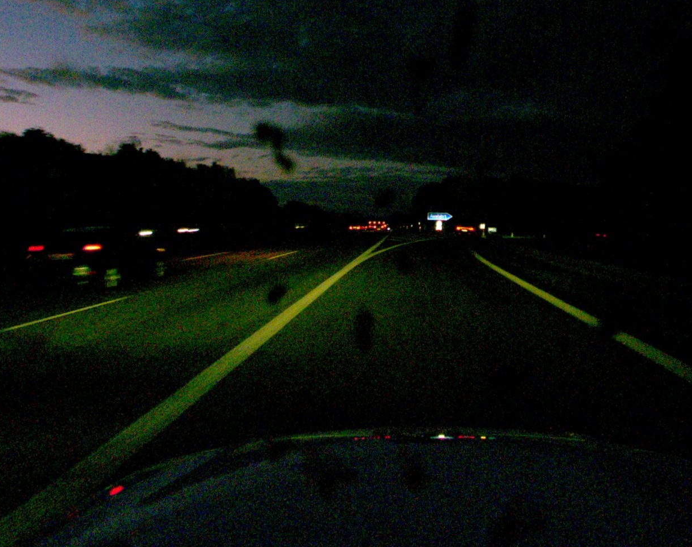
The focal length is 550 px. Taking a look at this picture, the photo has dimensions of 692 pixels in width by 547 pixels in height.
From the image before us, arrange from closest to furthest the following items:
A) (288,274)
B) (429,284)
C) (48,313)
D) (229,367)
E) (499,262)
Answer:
(229,367) → (48,313) → (429,284) → (288,274) → (499,262)

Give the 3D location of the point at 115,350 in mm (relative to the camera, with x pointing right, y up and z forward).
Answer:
(-2744, -890, 7100)

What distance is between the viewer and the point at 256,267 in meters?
18.6

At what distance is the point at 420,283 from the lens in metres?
13.1

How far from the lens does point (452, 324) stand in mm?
7847

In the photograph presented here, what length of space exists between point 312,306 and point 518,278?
22.1 ft

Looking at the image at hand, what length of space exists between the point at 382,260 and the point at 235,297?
10.3m

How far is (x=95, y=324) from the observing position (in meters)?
8.93

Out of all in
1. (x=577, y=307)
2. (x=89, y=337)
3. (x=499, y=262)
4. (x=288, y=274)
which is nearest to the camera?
(x=89, y=337)

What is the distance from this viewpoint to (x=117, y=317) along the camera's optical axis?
9.58 meters

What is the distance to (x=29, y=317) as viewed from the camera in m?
9.74

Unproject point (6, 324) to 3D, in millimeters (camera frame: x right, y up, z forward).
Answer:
(-5085, -719, 9067)

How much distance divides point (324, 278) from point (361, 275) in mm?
1085

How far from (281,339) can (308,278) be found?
25.6 ft

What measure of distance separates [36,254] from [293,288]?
4961 millimetres

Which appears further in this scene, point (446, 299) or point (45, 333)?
point (446, 299)

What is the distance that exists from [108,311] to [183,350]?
3.69 m

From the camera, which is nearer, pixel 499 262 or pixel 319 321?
pixel 319 321

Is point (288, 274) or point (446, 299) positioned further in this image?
point (288, 274)

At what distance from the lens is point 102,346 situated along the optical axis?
23.7ft

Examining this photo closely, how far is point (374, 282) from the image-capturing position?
13.5m

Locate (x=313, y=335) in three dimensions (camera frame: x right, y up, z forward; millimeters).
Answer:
(-390, -796, 7426)

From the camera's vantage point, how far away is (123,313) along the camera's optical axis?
987 cm
